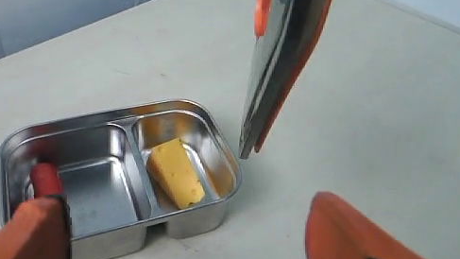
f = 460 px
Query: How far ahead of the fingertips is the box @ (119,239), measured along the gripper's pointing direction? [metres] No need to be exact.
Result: roughly 0.24 metres
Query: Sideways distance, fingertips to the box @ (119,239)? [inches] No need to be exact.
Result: 2 inches left
